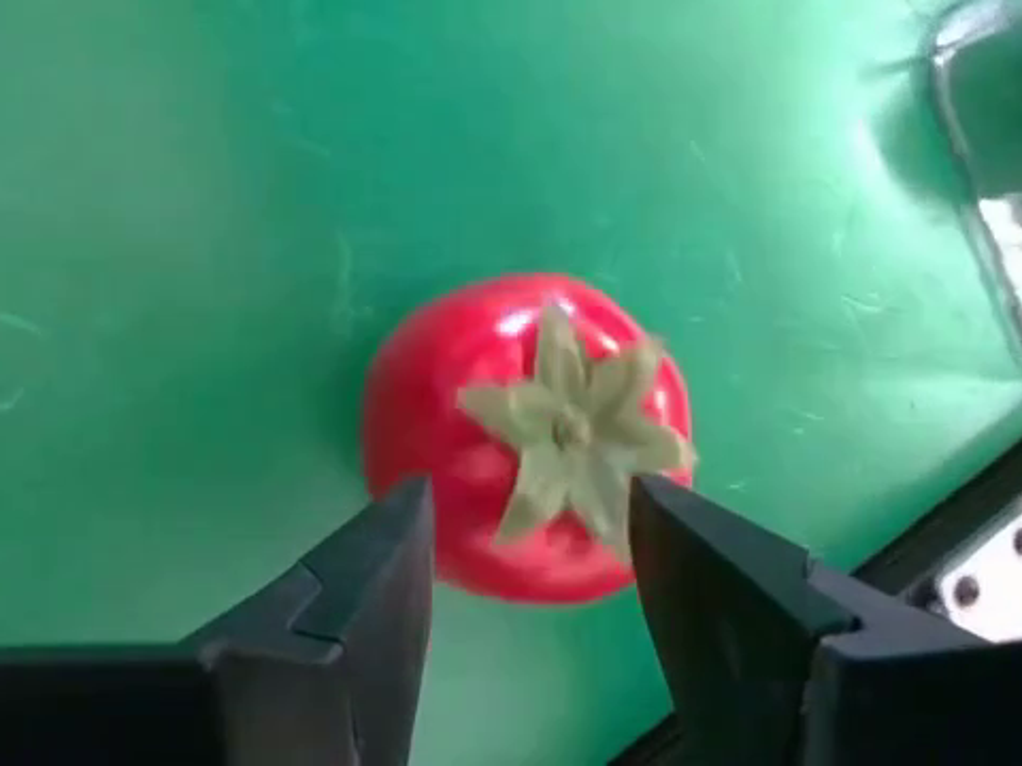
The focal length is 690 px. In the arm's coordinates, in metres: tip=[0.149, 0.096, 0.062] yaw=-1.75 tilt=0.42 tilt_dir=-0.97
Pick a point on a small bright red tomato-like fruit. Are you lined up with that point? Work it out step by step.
Small bright red tomato-like fruit: at (524, 405)
Going straight down, the gripper lands at: (507, 474)
Offset right in the image ~ 0.004 m
Offset up in the image ~ 0.013 m
Image right, in the arm's axes = (cos(yaw), sin(yaw)) = (cos(-1.75), sin(-1.75)) = (-0.178, -0.984)
Image up, in the arm's axes = (-sin(yaw), cos(yaw)) = (0.984, -0.178)
Move = offset right * image right + offset up * image up = 0.004 * (-0.178, -0.984) + 0.013 * (0.984, -0.178) = (0.012, -0.006) m
Target = tip + move = (0.149, 0.096) + (0.012, -0.006) = (0.161, 0.090) m
Length of the move = sqrt(0.012**2 + (-0.006)**2) = 0.013 m
Lined up (within 0.02 m)? 0.013 < 0.02, so yes
